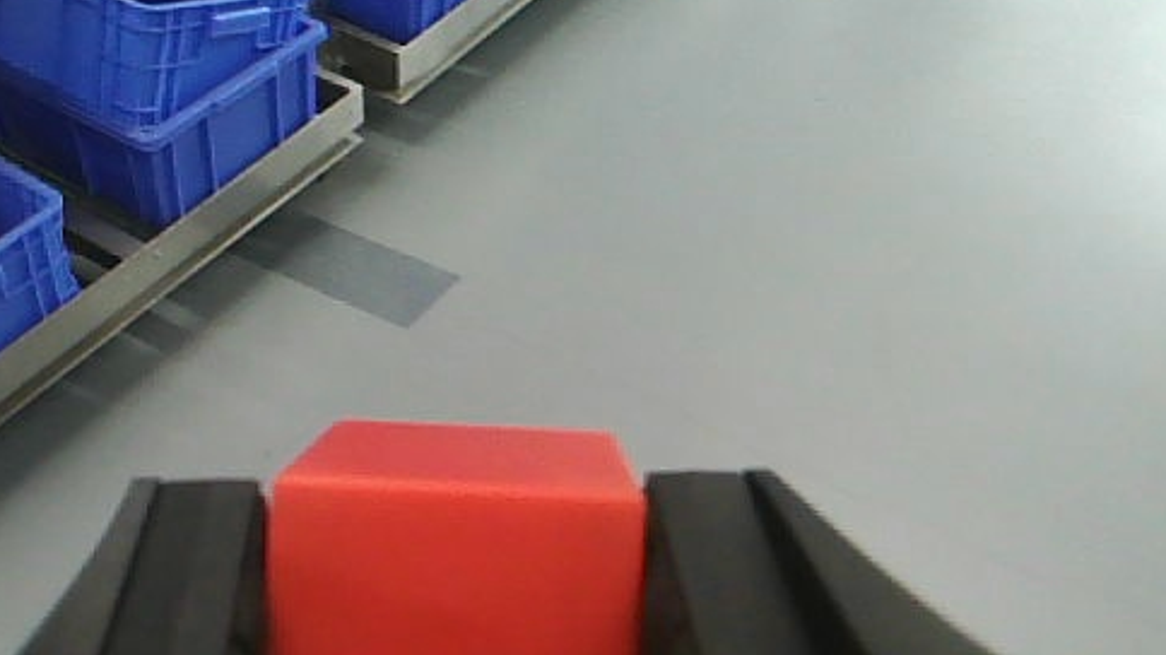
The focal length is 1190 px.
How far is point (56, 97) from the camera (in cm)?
155.0
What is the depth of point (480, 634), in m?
0.105
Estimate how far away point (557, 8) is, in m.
2.457
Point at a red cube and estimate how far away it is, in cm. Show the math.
Pixel: (456, 567)
Opposite edges: (273, 633), (637, 647)
Span in pixels = √((637 - 273)² + (647 - 633)²) = 364 px
Physical span ≈ 3.2 cm
Depth = focal length × physical span / span in pixels = 1190 × 3.2 / 364 = 10.5 cm
